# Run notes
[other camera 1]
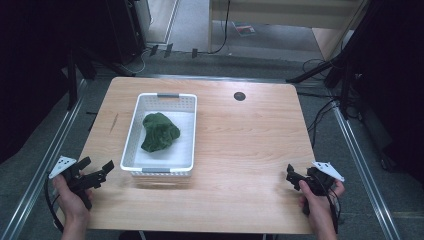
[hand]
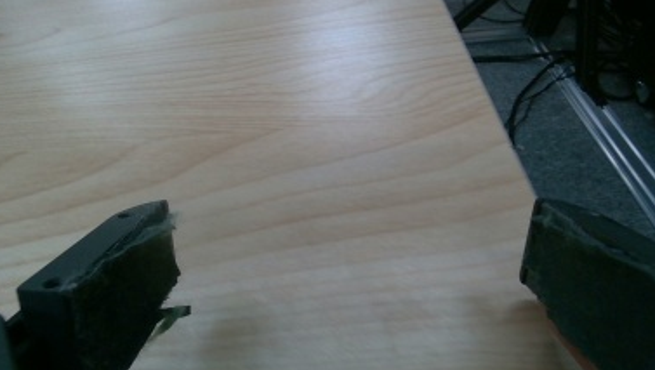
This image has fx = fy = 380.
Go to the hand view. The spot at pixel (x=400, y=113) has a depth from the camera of 0.155 m.
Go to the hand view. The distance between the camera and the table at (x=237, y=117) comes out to 0.158 m.
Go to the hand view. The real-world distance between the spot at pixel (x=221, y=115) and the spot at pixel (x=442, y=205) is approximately 0.096 m.
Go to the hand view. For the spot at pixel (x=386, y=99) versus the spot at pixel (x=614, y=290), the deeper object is the spot at pixel (x=386, y=99).
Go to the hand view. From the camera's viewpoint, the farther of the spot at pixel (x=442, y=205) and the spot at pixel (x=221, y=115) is the spot at pixel (x=221, y=115).
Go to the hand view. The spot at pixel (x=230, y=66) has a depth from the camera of 0.179 m.
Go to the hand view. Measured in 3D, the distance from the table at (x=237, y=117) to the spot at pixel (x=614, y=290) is 0.136 m.
